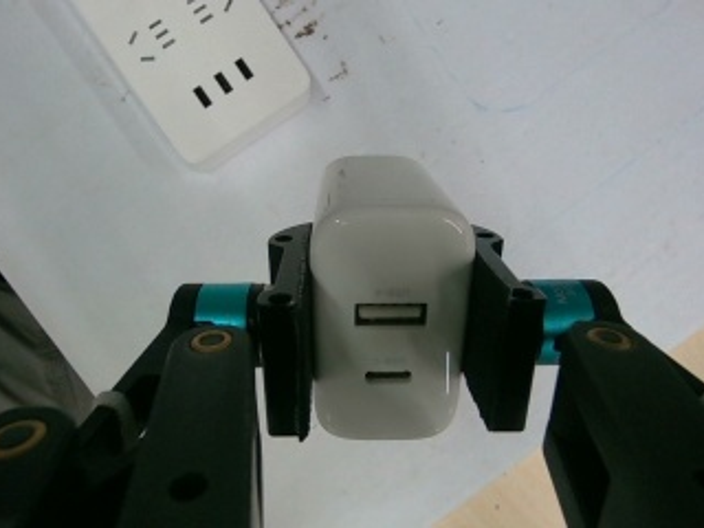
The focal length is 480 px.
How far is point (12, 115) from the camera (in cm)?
28.4
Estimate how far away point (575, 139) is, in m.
0.315
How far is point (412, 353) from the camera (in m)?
0.101
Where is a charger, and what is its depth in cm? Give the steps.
Position in the image: (386, 331)
Endpoints: (315, 298), (467, 298)
Apparent size = 467 − 315 = 152 px
True size ≈ 3.1 cm
Depth = focal length × true size / apparent size = 480 × 3.1 / 152 = 9.8 cm
